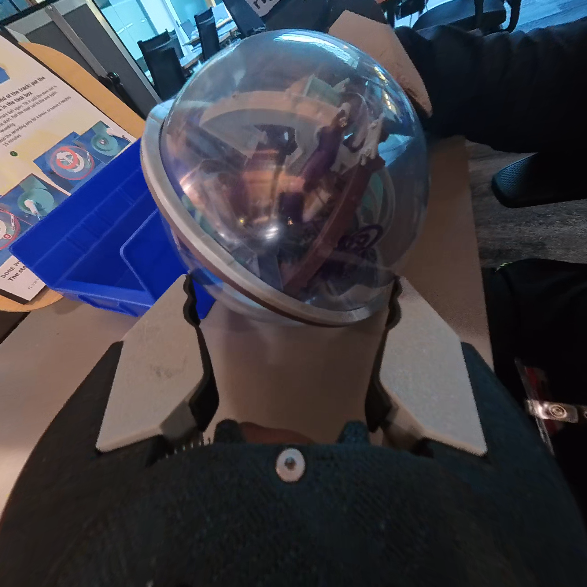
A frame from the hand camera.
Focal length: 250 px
Prompt: The instruction board at x=38, y=127 closer than the maze ball at x=286, y=158?
Response: no

Prompt: What's the camera depth reading for the tan table at x=48, y=365 in centimetres? Use a full sentence.
Response: The z-distance from the camera to the tan table at x=48, y=365 is 29.1 centimetres.

Prompt: Give the depth of the blue bin at x=95, y=241 relative to the camera. I need it in centimetres. Use a full sentence.
Response: The camera sees the blue bin at x=95, y=241 at a depth of 31.7 centimetres.

Prompt: From this vantage point, how far off is point x=491, y=215 in centimetres? Use a full sentence.
Response: Relative to the camera, point x=491, y=215 sits at a depth of 110.3 centimetres.

